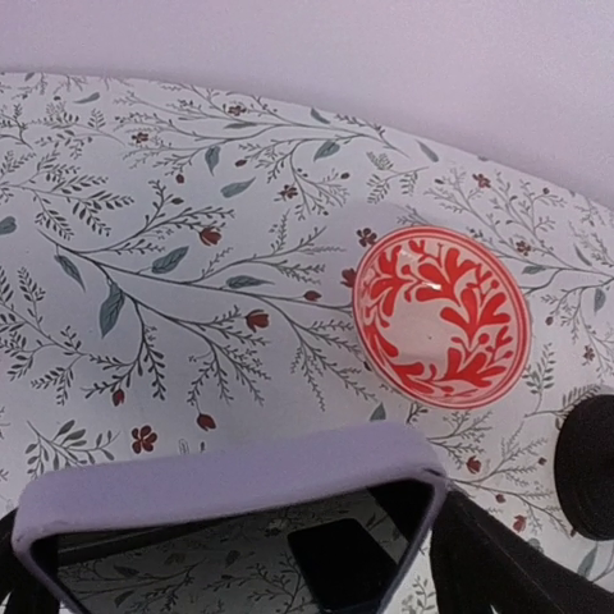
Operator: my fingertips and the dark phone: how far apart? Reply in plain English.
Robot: The gap between the jaw tips and the dark phone is about 2.7 cm.
